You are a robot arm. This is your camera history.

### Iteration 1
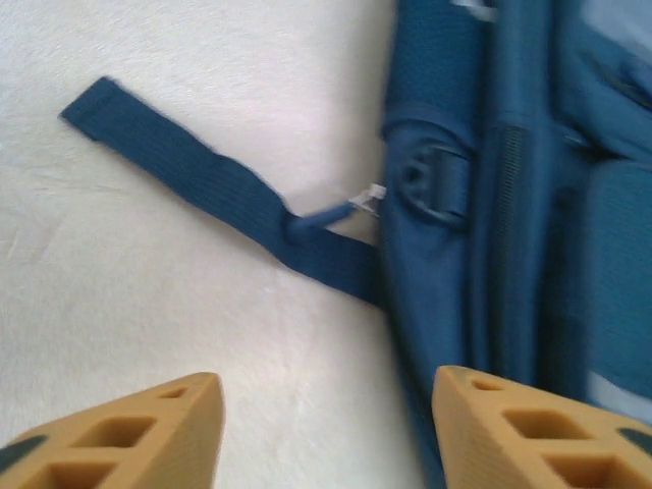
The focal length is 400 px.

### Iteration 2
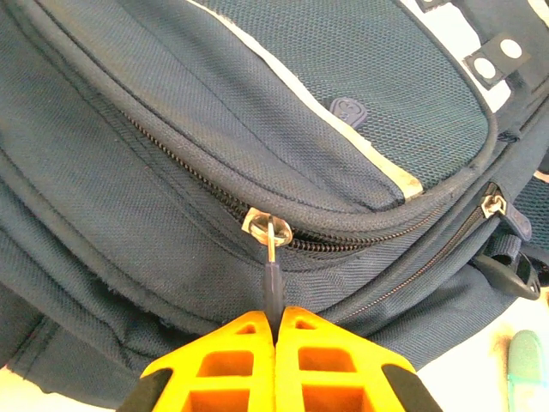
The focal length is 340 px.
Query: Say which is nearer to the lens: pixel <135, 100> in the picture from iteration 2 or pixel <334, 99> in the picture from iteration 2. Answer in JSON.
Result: {"result": "pixel <135, 100> in the picture from iteration 2"}
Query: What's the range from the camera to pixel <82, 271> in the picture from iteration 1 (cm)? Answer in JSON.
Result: {"result_cm": 14.0}
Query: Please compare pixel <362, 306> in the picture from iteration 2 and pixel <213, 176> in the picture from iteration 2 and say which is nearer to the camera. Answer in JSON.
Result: {"result": "pixel <213, 176> in the picture from iteration 2"}
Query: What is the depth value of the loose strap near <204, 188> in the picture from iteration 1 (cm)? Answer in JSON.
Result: {"result_cm": 15.8}
